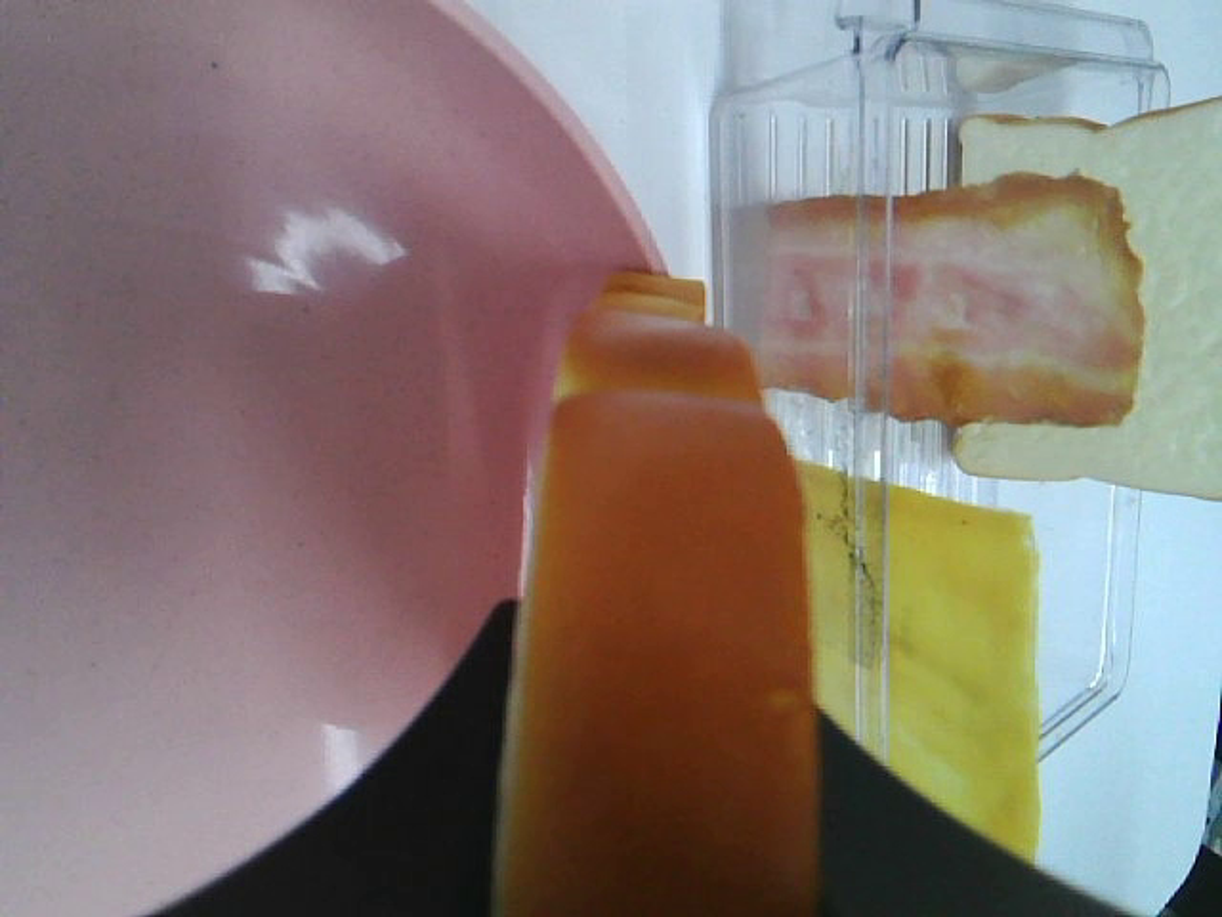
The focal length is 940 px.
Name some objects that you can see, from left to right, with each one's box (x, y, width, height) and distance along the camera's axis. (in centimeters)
1. pink plate: [0, 0, 659, 917], 15.5 cm
2. clear plastic container: [710, 0, 459, 758], 18.6 cm
3. bacon slice: [758, 174, 386, 252], 16.5 cm
4. yellow cheese slice: [800, 462, 241, 396], 18.7 cm
5. white bread slice: [955, 99, 267, 400], 24.4 cm

